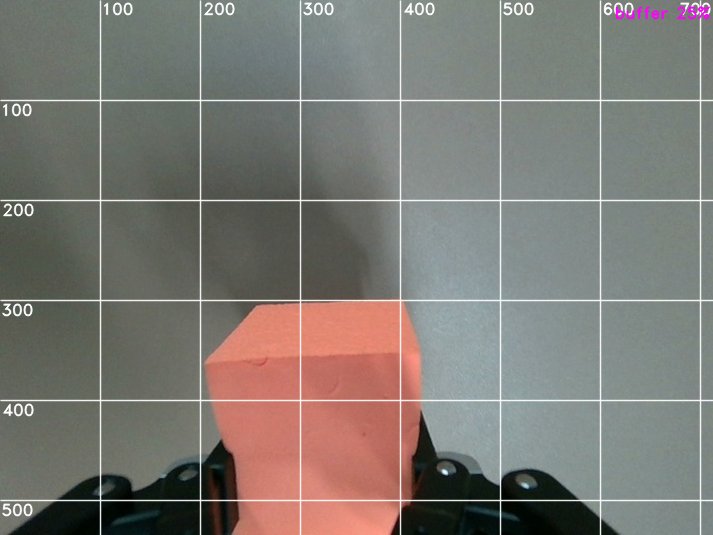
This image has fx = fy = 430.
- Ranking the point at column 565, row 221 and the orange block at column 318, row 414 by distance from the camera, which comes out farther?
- The point at column 565, row 221, I'd say.
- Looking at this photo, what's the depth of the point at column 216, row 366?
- It's about 11.8cm away.
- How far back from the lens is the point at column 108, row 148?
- The camera is 23.7cm from the point at column 108, row 148.
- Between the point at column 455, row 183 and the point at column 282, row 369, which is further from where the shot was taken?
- I think the point at column 455, row 183.
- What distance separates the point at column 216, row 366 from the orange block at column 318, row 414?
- That's roughly 3.1cm.
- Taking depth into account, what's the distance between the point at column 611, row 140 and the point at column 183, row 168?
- Around 23.5cm, point to point.
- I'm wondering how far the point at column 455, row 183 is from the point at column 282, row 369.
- 15.7cm or so.
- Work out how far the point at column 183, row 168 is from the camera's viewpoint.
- Looks like 23.8cm.
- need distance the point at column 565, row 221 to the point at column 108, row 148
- Just about 25.6cm.
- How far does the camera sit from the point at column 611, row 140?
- About 23.3cm from the camera.
